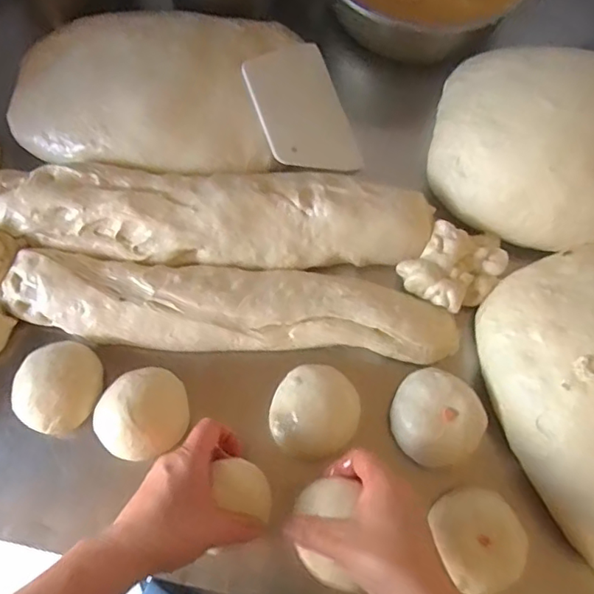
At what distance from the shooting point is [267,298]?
50.8 cm

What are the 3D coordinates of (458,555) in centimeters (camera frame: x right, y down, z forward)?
(13.1, 20.9, 44.5)

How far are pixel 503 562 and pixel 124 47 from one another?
0.600 meters

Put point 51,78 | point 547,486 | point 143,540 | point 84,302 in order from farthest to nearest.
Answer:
point 51,78
point 84,302
point 547,486
point 143,540

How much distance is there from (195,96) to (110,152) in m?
0.104

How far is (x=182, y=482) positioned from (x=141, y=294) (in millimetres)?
187

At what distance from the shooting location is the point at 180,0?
2.194ft

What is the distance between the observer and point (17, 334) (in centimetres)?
53.4

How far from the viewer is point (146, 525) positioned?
37.5 cm

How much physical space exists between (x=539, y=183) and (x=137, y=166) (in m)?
0.396

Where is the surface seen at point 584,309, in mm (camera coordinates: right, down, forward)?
(251, 11, 479)

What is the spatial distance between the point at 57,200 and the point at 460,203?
39.9cm

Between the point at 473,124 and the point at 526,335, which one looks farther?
the point at 473,124

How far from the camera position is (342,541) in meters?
0.379

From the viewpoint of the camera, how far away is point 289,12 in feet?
2.146

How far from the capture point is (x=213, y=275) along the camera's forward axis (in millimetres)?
522

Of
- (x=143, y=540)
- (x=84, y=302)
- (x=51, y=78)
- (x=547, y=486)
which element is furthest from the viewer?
(x=51, y=78)

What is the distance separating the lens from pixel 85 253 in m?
0.532

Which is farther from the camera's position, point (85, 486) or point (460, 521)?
point (85, 486)

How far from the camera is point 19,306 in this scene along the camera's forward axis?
1.709ft

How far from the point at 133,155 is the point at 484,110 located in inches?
13.87

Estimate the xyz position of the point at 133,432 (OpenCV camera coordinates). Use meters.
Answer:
(-0.137, 0.113, 0.459)

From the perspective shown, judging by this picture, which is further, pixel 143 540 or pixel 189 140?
pixel 189 140
